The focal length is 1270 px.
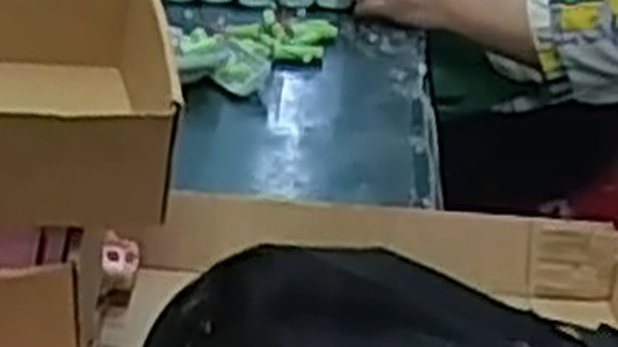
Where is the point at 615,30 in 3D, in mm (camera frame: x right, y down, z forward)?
(313, -146, 1294)

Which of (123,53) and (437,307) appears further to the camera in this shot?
(123,53)

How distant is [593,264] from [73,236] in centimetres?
36.4

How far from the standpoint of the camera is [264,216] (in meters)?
0.846

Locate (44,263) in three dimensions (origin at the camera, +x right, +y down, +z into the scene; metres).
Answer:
(-0.133, 0.045, 0.641)

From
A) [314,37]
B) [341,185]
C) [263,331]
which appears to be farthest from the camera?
[314,37]

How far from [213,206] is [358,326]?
217 millimetres

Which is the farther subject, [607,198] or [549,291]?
[607,198]

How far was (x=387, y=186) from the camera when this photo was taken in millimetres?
1038

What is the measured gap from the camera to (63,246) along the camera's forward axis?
2.085 feet

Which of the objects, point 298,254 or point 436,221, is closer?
point 298,254

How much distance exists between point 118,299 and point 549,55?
26.75 inches

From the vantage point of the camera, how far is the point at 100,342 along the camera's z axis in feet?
2.519

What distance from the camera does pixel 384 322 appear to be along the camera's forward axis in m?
0.651

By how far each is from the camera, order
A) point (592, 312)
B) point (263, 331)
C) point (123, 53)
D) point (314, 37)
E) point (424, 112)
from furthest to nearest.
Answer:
1. point (314, 37)
2. point (424, 112)
3. point (592, 312)
4. point (123, 53)
5. point (263, 331)

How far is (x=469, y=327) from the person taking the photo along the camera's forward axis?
669 mm

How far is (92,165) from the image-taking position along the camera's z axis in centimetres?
59.0

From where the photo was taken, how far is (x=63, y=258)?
0.634 m

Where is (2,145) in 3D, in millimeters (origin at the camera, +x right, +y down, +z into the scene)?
(-138, -13, 574)

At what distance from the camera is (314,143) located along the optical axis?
3.535 feet

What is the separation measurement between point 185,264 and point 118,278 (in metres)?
0.056

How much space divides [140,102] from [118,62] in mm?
27
